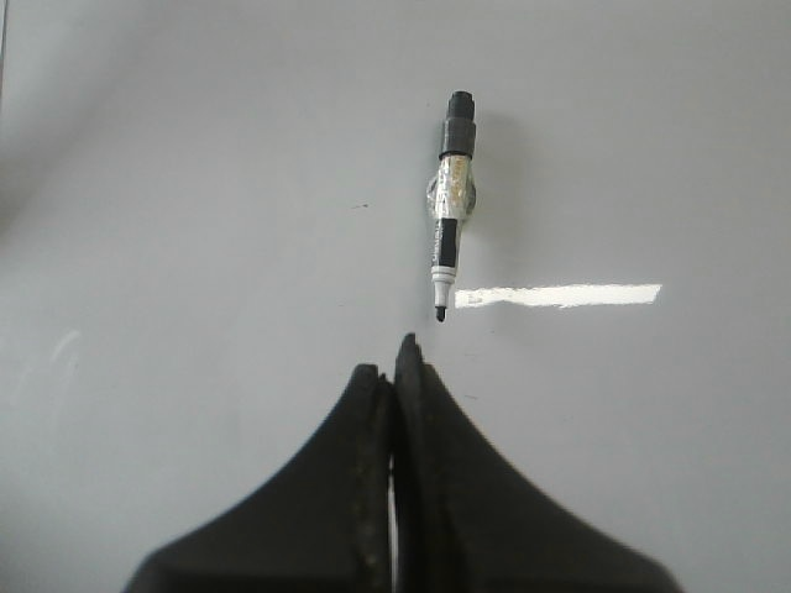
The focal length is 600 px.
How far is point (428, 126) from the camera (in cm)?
37.6
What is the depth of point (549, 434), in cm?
35.3
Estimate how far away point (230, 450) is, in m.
0.36
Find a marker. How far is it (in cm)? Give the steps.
Pixel: (451, 204)
Endpoints: (451, 94), (451, 288)
Span in the image = 288 - 94 = 194 px
True span ≈ 11.7 cm
Distance = focal length × true span / span in the image = 600 × 11.7 / 194 = 36.2 cm
